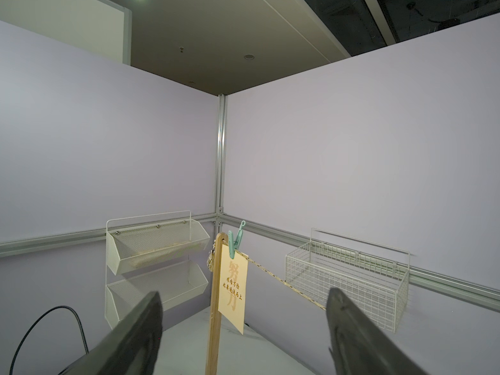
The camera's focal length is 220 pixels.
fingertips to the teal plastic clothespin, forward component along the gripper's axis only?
30.3 centimeters
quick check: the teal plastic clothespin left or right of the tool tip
left
